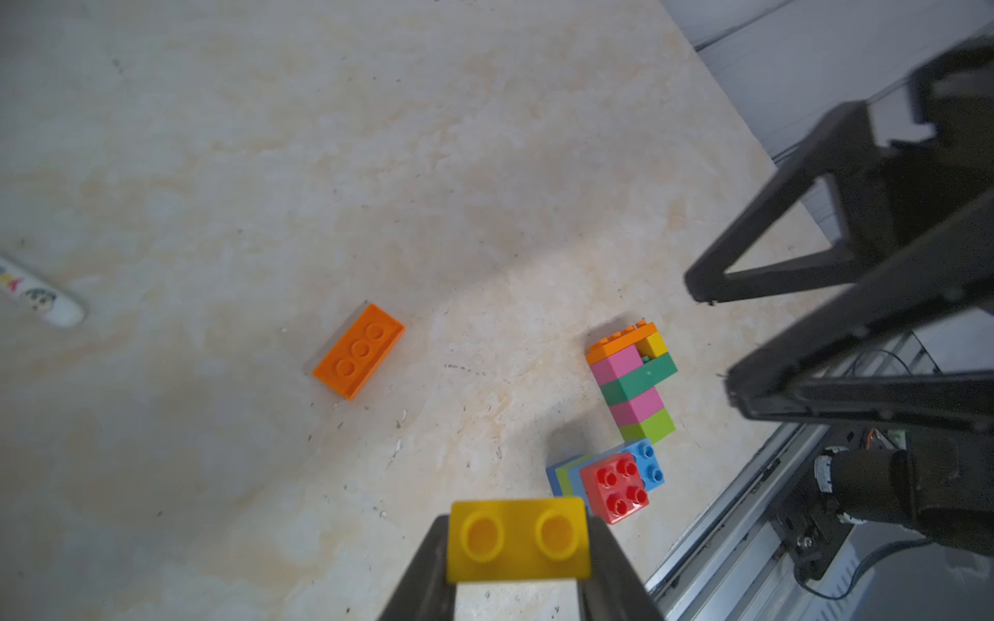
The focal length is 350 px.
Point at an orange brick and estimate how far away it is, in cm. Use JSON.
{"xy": [357, 354], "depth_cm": 24.8}
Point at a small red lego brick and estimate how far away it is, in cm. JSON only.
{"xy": [612, 482], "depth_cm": 21.5}
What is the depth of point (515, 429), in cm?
28.1
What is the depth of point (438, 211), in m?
0.317
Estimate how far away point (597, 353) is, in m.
0.300
